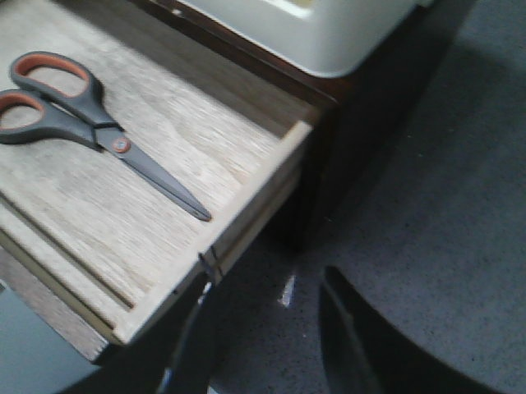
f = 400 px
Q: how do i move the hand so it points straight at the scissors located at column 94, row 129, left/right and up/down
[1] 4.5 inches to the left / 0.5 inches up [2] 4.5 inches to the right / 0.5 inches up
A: [1] 4.5 inches to the left / 0.5 inches up
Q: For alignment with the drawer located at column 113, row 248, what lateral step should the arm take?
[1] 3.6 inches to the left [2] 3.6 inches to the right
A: [1] 3.6 inches to the left
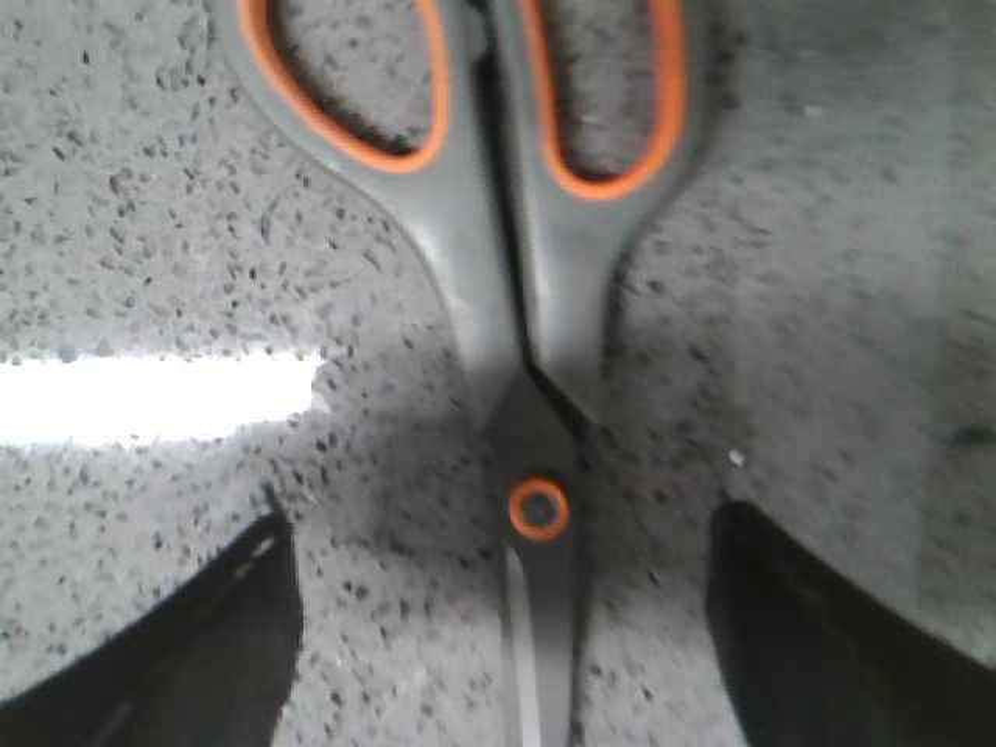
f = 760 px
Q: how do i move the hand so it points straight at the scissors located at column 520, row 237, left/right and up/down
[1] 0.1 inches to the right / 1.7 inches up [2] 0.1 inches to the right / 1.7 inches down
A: [1] 0.1 inches to the right / 1.7 inches up
